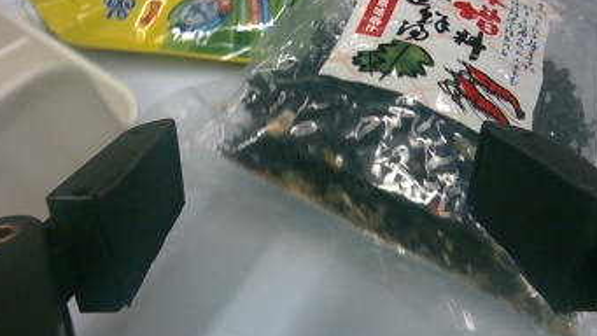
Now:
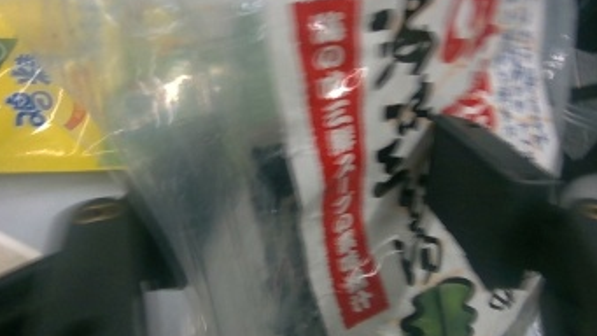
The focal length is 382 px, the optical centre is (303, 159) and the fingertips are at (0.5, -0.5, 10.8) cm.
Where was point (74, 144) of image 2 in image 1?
[141, 34]
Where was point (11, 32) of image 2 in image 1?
out of view
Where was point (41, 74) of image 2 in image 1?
out of view
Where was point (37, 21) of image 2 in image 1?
out of view
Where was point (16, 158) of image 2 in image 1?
[101, 39]
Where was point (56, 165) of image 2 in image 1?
[127, 47]
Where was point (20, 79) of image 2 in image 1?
out of view
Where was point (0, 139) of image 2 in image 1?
[94, 26]
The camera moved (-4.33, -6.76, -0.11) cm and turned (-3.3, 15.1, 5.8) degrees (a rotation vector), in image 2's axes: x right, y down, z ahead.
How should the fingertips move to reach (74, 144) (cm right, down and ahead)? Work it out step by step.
In image 1: (141, 34)
Lens distortion: small
With the camera's turn undone = (141, 34) rotated by (3.3, -15.1, -5.8) degrees = (-19, 11)
Disparity in y = 11 - 144 = -133 px
Pixels from centre = 11 - 159 = -148 px
Depth = (focal length × move down - pixels from centre × move ahead) / disparity = (382 × (-6.76) - (-148) × (-0.11)) / (-133) = (-2582.32 - 16.28) / (-133) = -2598.6 / (-133) = 19.5 cm
Right of the camera = (x - centre x) × depth / focal length = (74 - 303) × 19.5 / 382 = -11.7 cm
Down from the camera = (y - centre y) × depth / focal length = (144 - 159) × 19.5 / 382 = -0.8 cm
From the fingertips = (right, down, depth) - fingertips = (-11.7, -0.8, 19.5) - (0.5, -0.5, 10.8) = (-12.2, -0.3, 8.7) cm
Between the fingers? no
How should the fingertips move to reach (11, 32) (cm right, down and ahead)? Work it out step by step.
In image 1: out of view, so can't triangulate
Estimated depth ≈ 22.1 cm
Right of the camera ≈ -17.1 cm
Down from the camera ≈ -7.5 cm
From the fingertips = (right, down, depth) - fingertips = (-17.1, -7.5, 22.1) - (0.5, -0.5, 10.8) = (-17.6, -7.0, 11.3) cm
Between the fingers? no
